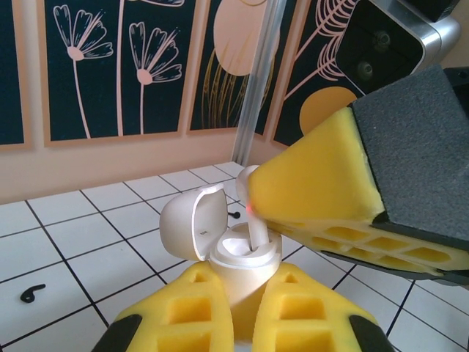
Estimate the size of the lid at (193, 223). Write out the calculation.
Actual size ≈ 2.1 cm
Edges: (193, 190), (193, 260)
Apparent size = 260 - 190 = 70 px
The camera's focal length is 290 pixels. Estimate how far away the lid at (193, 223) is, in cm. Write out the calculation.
Distance = focal length * actual size / apparent size = 290 * 2.1 / 70 = 8.7 cm
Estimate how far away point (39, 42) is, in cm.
47.8
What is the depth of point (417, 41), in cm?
11.9
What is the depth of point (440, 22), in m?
0.117
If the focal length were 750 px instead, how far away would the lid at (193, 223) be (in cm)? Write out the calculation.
Distance = focal length * actual size / apparent size = 750 * 2.1 / 70 = 22.5 cm
